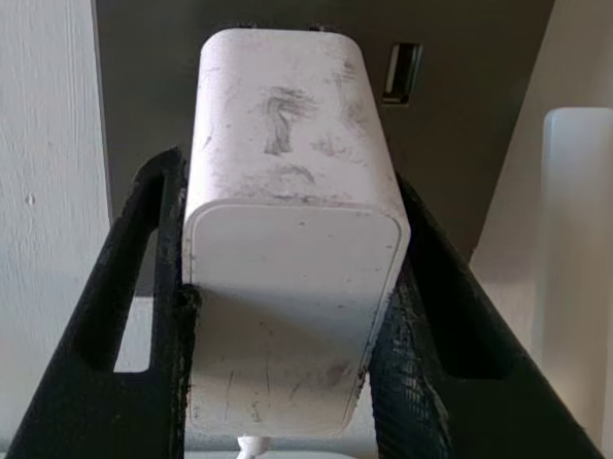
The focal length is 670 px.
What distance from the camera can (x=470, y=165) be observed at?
158mm

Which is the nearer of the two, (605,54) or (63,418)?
(63,418)

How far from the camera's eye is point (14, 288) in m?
0.173

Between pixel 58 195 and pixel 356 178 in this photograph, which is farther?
pixel 58 195

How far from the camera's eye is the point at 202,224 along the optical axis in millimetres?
92

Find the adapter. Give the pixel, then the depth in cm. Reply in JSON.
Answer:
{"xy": [291, 162], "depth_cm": 9.7}

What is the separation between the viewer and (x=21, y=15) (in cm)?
13.1

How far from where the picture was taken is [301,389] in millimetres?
114

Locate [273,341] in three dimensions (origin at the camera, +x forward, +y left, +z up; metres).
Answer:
(0.107, 0.006, -0.018)

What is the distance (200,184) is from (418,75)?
2.61 inches

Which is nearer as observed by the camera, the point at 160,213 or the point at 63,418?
the point at 63,418

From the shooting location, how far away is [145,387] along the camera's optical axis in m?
0.077

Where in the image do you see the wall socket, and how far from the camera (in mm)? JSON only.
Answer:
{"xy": [477, 28], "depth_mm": 137}

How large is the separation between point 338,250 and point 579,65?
89mm

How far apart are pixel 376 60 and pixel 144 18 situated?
47 mm

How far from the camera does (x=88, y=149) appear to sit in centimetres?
15.1

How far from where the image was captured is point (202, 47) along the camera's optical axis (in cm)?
12.7

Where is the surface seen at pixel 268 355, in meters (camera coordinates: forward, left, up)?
(0.109, 0.007, -0.020)

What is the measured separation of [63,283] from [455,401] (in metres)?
0.124
